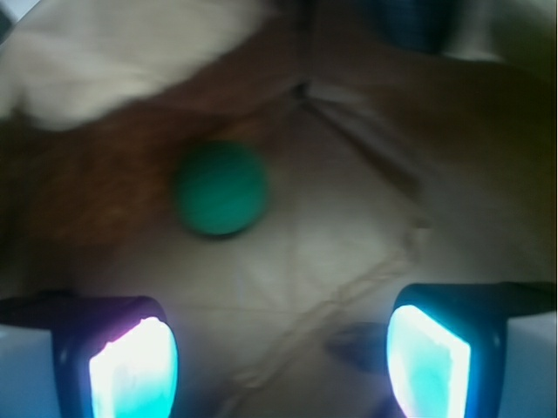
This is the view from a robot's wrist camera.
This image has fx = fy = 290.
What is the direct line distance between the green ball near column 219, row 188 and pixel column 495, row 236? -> Around 12.8 cm.
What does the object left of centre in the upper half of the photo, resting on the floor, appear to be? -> A green ball
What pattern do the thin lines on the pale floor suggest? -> A tiled pattern
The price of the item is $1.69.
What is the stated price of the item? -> $1.69
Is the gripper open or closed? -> The gripper is open, as its two fingers are well apart.
